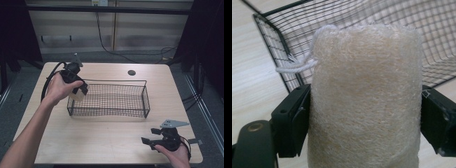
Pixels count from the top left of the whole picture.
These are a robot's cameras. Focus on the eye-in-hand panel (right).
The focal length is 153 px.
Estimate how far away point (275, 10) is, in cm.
15.0
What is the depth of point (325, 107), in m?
0.076
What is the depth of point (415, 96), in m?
0.075
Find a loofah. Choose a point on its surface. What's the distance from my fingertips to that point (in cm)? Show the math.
Where the fingertips would meet: at (360, 94), depth ≈ 11.4 cm
Loofah: at (366, 94), depth ≈ 7.0 cm
Ahead = object depth - fingertip depth = 7.0 - 11.4 = -4.4 cm
Right of the fingertips ≈ -0.1 cm
Down from the fingertips ≈ -0.3 cm
Total distance = √(ahead² + right² + down²) = √((-4.4)² + (-0.1)² + (-0.3)²) = 4.4 cm
